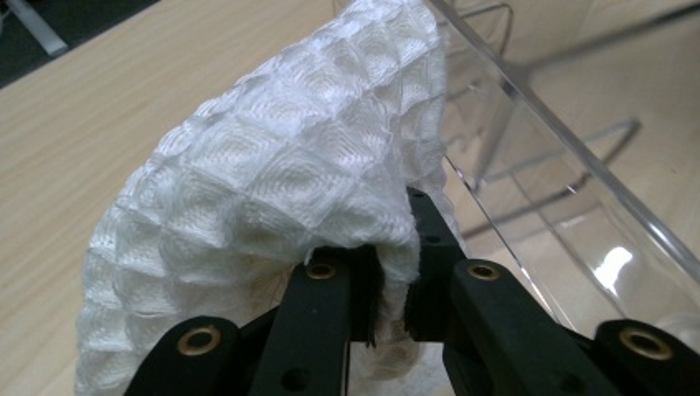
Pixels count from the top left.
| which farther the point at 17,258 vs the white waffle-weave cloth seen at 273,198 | point at 17,258 |
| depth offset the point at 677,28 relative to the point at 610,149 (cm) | 5.7 |
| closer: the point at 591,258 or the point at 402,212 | point at 402,212 |
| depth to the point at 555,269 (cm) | 19.8 |
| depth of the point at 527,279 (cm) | 19.6 |
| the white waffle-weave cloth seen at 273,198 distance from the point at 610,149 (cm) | 25.3 |
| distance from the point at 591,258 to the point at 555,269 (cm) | 2.3 |
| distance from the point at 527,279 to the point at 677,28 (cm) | 27.2 |
